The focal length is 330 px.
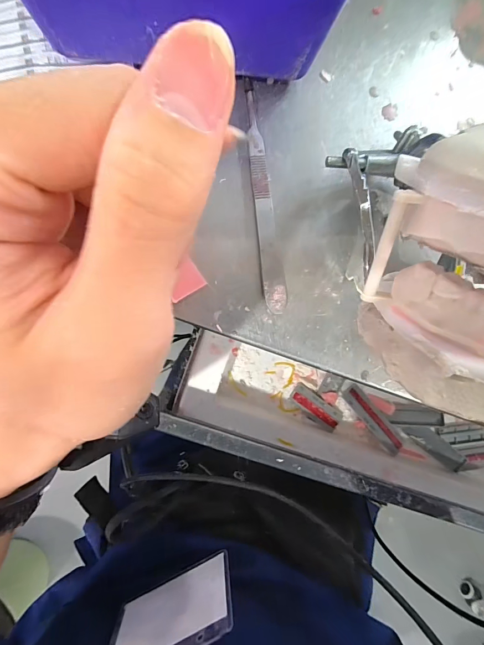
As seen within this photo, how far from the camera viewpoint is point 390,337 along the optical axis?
13.3 centimetres

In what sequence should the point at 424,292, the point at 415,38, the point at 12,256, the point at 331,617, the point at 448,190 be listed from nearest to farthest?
the point at 12,256, the point at 448,190, the point at 424,292, the point at 415,38, the point at 331,617

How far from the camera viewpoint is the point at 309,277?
190 mm

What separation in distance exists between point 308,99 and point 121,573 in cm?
40.6

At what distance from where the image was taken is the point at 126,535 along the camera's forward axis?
12.47 inches

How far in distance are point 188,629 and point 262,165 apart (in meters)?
0.32

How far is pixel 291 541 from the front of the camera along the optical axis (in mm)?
328

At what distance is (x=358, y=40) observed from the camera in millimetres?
194

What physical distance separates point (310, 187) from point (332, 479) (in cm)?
23.2

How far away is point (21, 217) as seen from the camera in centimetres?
6.2

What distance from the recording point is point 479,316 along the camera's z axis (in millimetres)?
108

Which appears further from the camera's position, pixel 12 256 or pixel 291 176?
pixel 291 176

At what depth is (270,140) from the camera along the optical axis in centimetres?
18.5

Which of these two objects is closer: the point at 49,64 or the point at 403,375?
the point at 403,375

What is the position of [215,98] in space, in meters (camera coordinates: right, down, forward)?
(-0.005, -0.041, 0.061)

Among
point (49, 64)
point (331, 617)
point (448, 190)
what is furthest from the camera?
point (331, 617)

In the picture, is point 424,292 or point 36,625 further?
point 36,625

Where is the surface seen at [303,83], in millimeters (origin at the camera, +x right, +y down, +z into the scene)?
(35, -136, 189)

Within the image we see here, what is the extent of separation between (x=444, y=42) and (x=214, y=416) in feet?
1.05

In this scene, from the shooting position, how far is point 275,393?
1.188 ft

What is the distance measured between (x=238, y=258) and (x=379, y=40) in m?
0.15

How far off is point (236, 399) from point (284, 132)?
250 mm

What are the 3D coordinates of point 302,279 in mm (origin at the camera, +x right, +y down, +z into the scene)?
(34, -25, 189)
